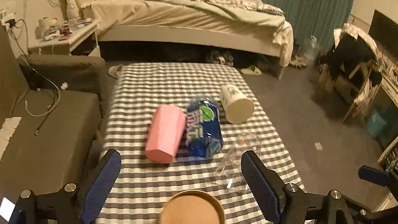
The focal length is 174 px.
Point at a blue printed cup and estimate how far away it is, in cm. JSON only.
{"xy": [203, 128], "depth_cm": 29.1}
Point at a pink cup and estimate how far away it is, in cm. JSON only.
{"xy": [165, 133], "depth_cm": 29.2}
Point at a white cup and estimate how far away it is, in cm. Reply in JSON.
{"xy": [236, 105], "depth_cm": 36.7}
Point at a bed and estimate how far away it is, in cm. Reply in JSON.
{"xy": [182, 16], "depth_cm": 128.1}
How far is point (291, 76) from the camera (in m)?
1.771
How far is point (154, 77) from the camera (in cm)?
50.7
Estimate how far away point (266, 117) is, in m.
0.421
